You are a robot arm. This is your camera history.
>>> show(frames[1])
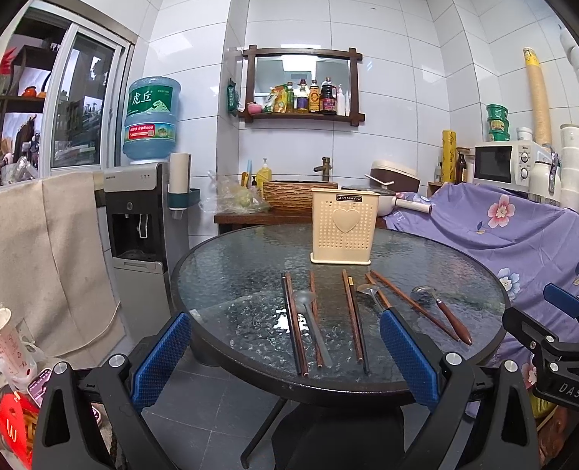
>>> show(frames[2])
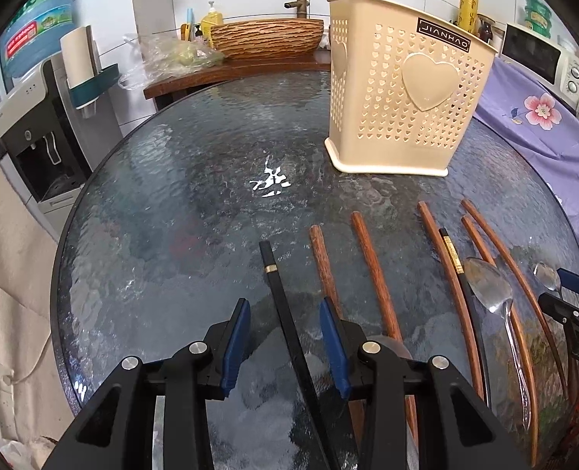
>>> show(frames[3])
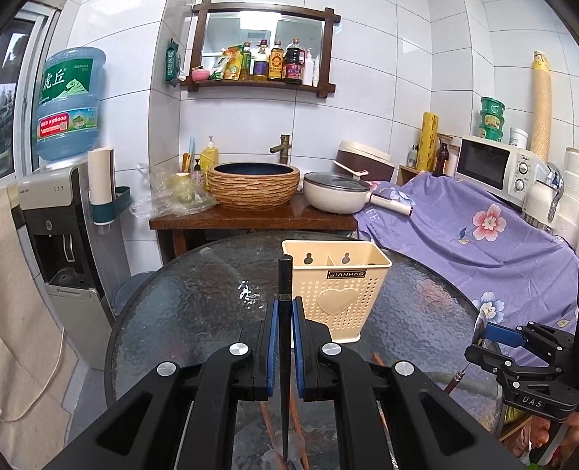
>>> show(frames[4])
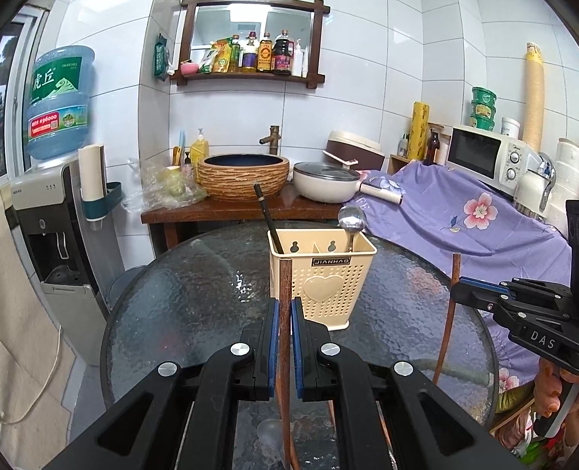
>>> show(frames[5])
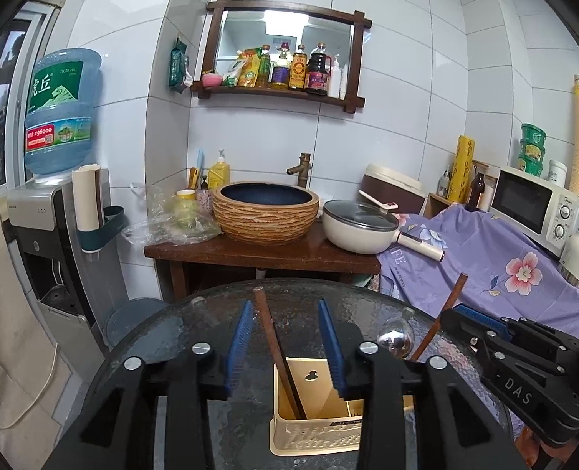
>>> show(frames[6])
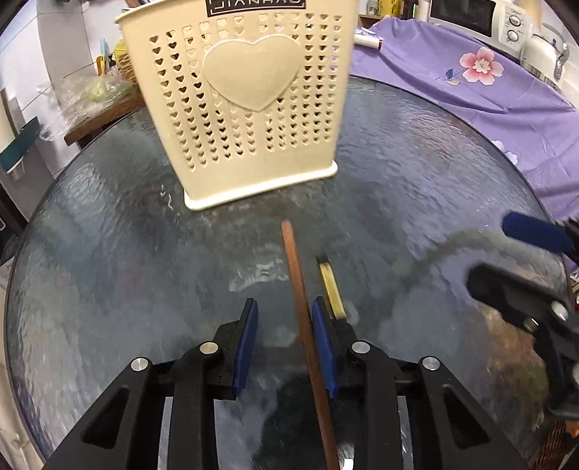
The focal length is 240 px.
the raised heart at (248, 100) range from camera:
0.124 m
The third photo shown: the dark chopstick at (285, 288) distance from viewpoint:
0.113 m
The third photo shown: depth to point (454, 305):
0.445 m
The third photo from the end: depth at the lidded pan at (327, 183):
0.855 m
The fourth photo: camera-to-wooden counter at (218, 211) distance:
0.799 m
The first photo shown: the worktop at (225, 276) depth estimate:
0.428 m
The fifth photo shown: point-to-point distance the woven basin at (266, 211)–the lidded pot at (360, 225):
0.292 m
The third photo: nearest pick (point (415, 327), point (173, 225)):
point (415, 327)
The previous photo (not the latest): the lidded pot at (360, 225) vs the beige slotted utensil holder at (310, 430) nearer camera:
the beige slotted utensil holder
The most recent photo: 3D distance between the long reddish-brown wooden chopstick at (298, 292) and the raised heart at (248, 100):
0.119 m
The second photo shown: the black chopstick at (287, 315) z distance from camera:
0.127 m
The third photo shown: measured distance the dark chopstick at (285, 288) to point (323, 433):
0.239 m
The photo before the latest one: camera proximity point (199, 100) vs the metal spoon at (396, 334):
the metal spoon at (396, 334)
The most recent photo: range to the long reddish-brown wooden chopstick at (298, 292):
0.135 m
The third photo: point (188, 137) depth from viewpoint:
1.063 m
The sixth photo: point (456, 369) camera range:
0.098 m
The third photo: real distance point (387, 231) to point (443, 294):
0.427 m
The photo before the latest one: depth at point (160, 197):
0.689 m
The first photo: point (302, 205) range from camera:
1.070 m
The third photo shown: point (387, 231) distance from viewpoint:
0.878 m
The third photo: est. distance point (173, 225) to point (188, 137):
0.556 m
